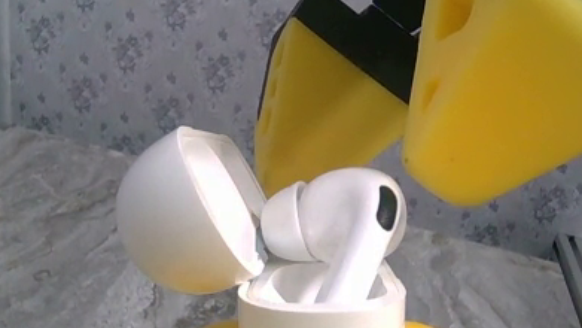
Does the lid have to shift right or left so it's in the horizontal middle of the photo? Right.
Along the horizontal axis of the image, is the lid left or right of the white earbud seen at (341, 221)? Left.
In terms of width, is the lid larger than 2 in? No.
